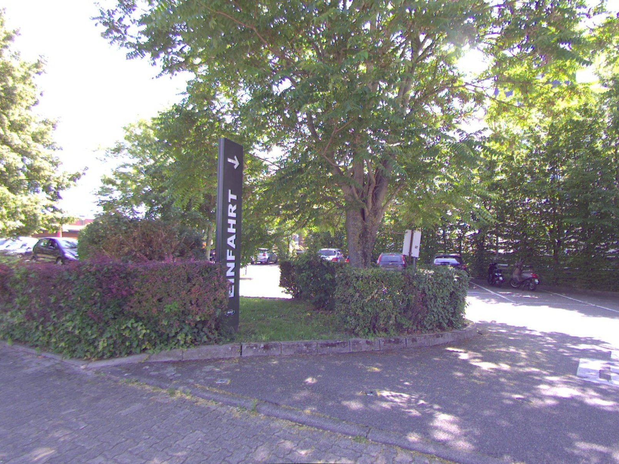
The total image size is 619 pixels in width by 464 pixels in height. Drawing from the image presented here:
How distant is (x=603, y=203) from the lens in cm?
1374

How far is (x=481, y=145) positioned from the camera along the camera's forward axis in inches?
225

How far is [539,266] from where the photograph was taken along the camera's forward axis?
21.3 meters

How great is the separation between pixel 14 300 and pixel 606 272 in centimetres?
1889

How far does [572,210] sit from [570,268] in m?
2.64

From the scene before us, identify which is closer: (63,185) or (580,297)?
(580,297)

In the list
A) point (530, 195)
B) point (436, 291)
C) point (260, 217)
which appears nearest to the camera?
point (436, 291)

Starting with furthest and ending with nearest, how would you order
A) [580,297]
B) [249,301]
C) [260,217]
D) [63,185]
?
[63,185], [580,297], [260,217], [249,301]

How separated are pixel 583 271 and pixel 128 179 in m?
23.3

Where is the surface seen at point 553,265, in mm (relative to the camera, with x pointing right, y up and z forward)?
(10884, -1420, 16903)

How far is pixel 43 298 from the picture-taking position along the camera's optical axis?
4.57 meters

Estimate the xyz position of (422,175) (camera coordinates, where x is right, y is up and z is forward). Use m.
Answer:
(2.10, 1.01, 7.08)

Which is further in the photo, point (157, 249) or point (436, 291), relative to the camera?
point (436, 291)

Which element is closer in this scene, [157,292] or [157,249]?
[157,292]

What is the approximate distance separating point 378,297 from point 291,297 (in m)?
4.67

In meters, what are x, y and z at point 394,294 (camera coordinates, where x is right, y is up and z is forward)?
(1.31, -0.92, 5.85)

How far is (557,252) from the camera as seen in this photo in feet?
55.0

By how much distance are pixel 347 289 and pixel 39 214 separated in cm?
1380

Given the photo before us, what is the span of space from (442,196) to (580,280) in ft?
36.8

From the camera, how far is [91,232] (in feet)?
17.4

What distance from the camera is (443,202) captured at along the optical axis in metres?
8.58

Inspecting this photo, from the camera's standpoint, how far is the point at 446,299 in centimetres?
669

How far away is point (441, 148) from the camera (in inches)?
231
